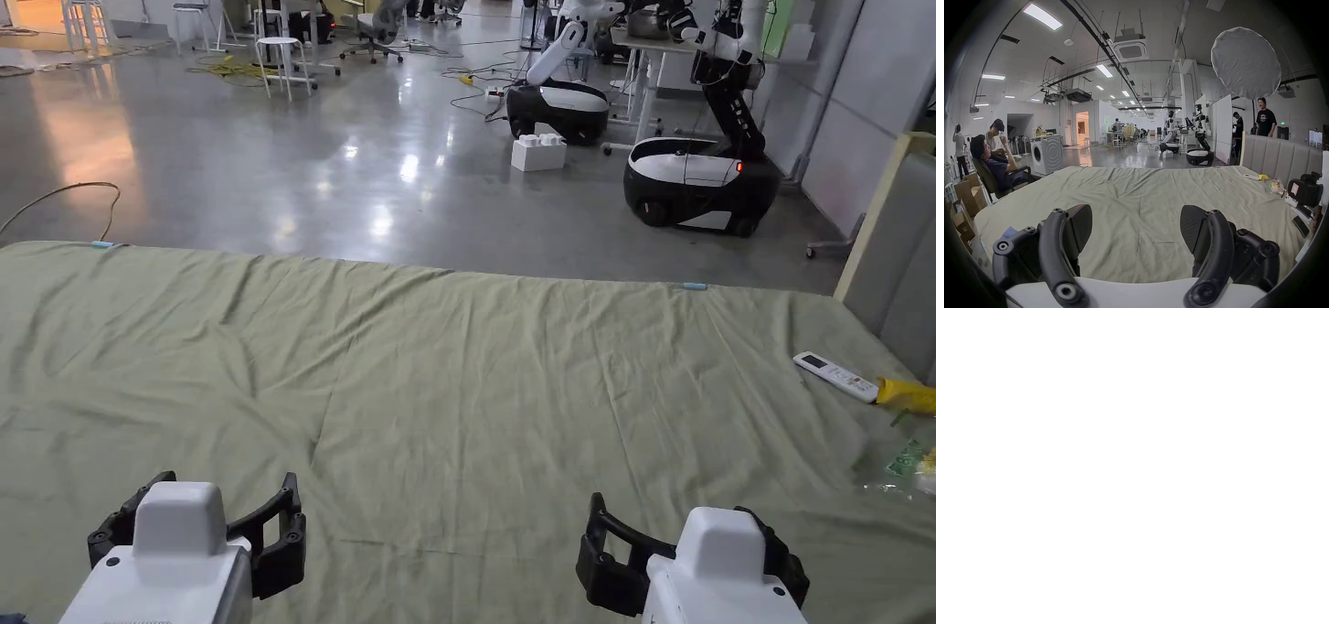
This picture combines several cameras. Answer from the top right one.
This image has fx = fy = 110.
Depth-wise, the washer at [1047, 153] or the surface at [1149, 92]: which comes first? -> the washer at [1047, 153]
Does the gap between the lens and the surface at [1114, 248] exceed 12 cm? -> yes
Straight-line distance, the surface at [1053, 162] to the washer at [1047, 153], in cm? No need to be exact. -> 26 cm
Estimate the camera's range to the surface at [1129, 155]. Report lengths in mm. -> 4306 mm
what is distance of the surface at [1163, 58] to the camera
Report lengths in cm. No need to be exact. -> 451 cm
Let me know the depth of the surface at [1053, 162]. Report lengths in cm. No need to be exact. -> 211 cm
